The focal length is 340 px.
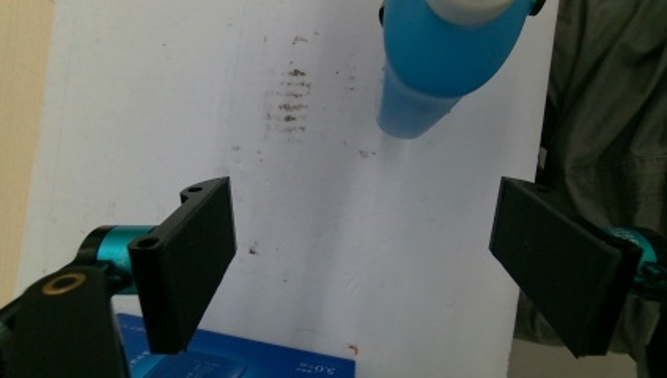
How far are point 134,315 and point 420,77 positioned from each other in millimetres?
363

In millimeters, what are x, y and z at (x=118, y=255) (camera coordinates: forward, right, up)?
(74, -47, -15)

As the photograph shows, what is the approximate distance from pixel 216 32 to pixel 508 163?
317mm

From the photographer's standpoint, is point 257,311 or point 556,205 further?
point 257,311

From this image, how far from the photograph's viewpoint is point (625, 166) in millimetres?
327

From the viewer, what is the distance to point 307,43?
0.338m

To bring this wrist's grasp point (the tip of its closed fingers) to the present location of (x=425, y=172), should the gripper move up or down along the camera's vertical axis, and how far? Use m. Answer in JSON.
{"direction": "up", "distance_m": 0.023}

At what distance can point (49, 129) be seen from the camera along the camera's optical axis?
35.7cm

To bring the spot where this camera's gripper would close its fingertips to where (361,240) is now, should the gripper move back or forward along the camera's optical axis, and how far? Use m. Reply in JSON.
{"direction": "forward", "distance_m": 0.217}

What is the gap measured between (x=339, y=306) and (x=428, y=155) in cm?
17.0

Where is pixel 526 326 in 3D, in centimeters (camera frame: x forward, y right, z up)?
(38.3, 21.7, -15.5)

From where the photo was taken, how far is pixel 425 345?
1.065 feet

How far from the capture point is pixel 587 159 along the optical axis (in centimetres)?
34.2

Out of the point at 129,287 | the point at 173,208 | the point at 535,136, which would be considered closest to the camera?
the point at 129,287

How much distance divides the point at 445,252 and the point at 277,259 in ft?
0.534

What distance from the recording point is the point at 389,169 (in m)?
0.330

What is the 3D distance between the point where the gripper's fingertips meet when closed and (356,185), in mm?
219

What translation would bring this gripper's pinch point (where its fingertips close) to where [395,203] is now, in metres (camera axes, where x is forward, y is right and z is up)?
(0.216, 0.050, -0.007)

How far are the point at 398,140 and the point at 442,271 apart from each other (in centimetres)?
13.2

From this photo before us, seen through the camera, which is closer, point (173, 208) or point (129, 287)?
point (129, 287)

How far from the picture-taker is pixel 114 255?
74 mm

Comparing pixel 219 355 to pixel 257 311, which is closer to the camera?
pixel 219 355

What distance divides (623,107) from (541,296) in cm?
34.7

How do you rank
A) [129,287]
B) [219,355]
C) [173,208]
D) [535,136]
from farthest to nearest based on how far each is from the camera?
[173,208] → [535,136] → [219,355] → [129,287]

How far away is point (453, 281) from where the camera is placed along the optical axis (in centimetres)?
32.4

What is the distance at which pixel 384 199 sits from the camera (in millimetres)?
330

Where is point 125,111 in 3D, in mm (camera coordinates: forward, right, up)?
(351, -216, 81)
